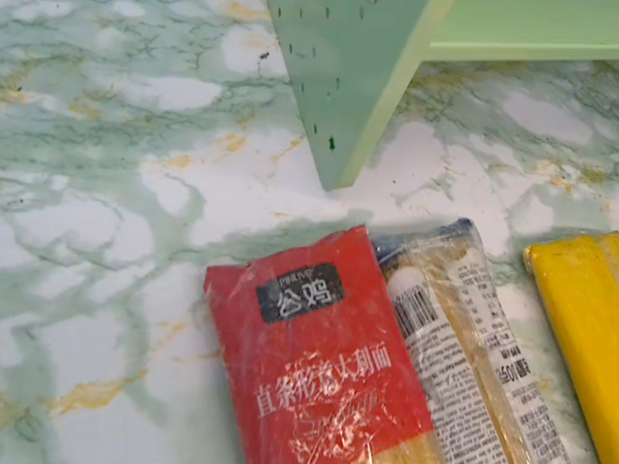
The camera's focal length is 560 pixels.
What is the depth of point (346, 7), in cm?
28.3
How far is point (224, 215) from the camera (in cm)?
30.6
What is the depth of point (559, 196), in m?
0.419
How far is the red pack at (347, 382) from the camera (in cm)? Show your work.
Actual size ≈ 8.8 cm
Endpoints: (235, 414), (412, 365)
Apparent size = √((412 − 235)² + (414 − 365)²) = 184 px
Depth = focal length × actual size / apparent size = 560 × 8.8 / 184 = 26.8 cm
